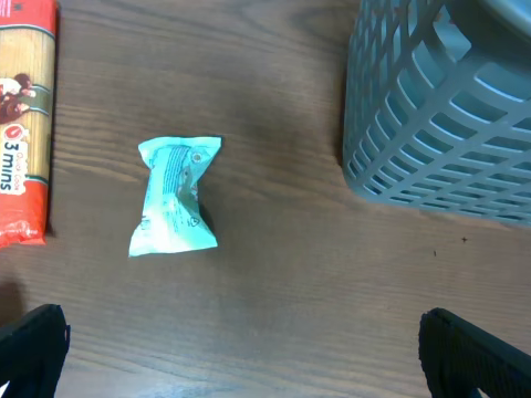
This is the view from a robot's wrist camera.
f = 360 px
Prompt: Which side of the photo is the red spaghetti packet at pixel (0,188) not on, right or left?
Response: right

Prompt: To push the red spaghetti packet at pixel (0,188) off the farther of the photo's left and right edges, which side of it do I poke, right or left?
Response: left

